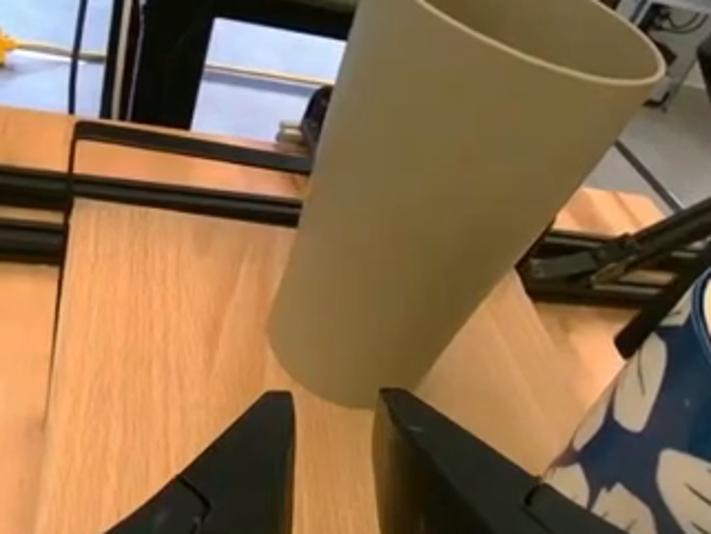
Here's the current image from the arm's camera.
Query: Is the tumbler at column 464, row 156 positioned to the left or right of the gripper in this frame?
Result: right
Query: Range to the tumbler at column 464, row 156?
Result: 6.7 inches.
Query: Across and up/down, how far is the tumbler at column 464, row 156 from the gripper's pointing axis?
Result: Right by 1.4 inches / up by 1.1 inches.
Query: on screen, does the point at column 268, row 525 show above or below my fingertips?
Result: Below.
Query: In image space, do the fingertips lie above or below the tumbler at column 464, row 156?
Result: Below.
